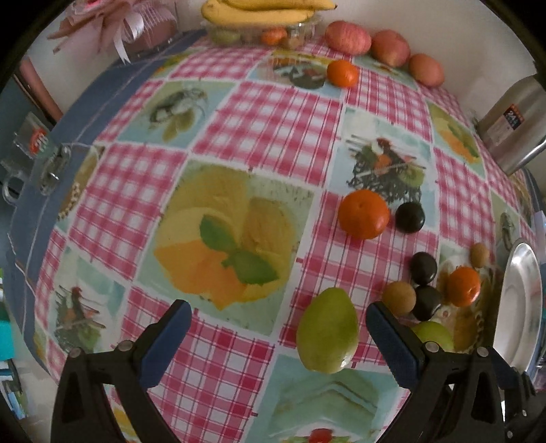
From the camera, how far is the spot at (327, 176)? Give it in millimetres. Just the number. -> 168
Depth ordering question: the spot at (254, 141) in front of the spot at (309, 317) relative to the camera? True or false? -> false
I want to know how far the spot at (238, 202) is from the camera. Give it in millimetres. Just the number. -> 159
